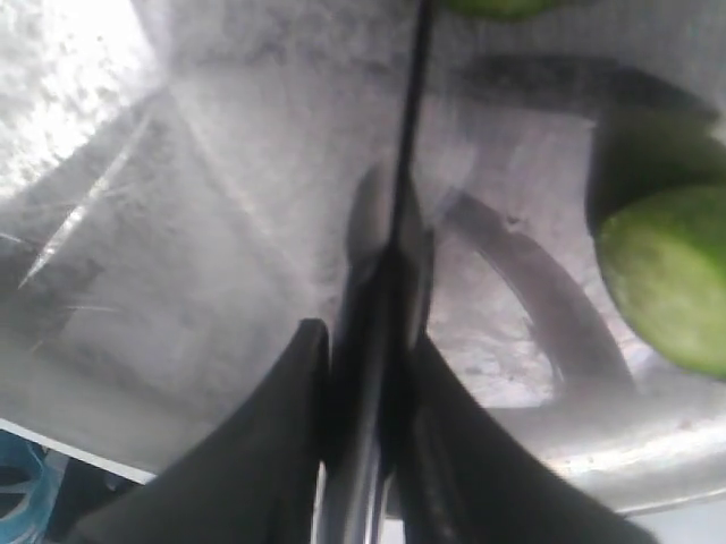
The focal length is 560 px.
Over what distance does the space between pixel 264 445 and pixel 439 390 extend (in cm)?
2.9

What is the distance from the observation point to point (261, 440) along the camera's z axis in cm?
7.5

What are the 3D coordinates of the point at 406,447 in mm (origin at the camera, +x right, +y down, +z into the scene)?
(6, 27, 75)

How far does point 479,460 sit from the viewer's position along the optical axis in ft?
0.232

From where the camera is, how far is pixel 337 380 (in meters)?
0.095

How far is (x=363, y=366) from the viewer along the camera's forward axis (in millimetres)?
102

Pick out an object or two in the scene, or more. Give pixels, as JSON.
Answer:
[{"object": "knife", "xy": [386, 272]}]

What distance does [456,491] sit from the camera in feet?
0.209

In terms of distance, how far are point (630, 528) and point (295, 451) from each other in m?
0.041

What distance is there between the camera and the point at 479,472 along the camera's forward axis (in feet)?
0.223

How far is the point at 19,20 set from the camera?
0.307 feet

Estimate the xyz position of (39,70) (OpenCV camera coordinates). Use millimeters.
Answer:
(-57, -31, 100)

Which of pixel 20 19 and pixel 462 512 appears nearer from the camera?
pixel 462 512

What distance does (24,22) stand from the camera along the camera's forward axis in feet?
0.307

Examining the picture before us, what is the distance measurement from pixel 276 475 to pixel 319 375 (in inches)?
1.08
